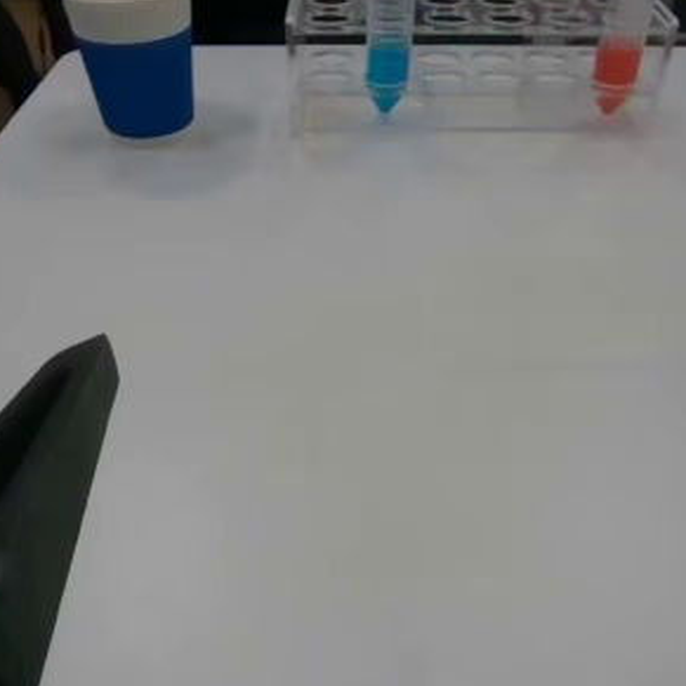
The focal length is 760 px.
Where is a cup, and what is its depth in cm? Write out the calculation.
Location: (128, 8)
Opposite edges: (83, 57), (189, 54)
Span in the image = sqrt((189 - 83)^2 + (57 - 54)^2) = 106 px
Actual span: about 6.2 cm
Distance from the camera = focal length * actual span / span in the image = 760 * 6.2 / 106 = 44.5 cm
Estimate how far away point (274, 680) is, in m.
0.231
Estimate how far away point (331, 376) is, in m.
0.329
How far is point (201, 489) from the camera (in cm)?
28.5
